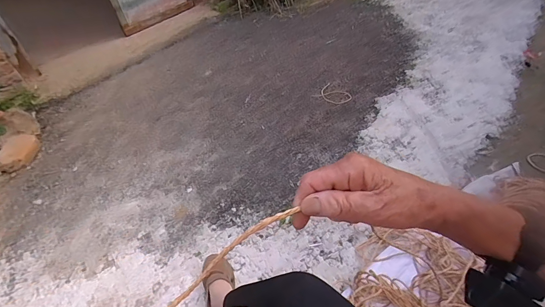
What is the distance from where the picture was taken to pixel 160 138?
5.049 feet

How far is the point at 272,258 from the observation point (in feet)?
3.261

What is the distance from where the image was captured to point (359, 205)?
0.248m

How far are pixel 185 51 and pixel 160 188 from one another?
1291mm

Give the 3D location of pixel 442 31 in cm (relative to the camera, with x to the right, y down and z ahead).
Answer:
(123.7, -89.0, 223.7)

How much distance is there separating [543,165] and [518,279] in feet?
4.274

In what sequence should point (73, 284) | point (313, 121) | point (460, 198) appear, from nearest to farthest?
point (460, 198)
point (73, 284)
point (313, 121)

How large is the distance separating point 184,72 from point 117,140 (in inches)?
25.98

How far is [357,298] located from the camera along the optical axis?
813mm

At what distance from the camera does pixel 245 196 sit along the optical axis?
1193 millimetres

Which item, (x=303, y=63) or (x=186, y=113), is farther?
(x=303, y=63)

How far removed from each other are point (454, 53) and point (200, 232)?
188.7 cm

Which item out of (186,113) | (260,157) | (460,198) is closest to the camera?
(460,198)

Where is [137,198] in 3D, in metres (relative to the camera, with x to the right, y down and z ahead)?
(-0.533, 0.179, 1.266)

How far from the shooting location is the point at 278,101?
5.415ft

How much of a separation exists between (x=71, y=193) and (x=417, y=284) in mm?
1327

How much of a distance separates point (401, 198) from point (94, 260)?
1.125 m

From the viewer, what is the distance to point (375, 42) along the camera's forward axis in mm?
2112

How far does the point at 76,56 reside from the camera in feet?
7.565

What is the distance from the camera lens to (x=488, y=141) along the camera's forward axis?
133.2 cm

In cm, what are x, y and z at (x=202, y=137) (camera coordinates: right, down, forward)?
(-32.9, -7.7, 150.3)

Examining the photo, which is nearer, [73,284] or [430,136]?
[73,284]

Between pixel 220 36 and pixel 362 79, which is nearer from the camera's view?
pixel 362 79
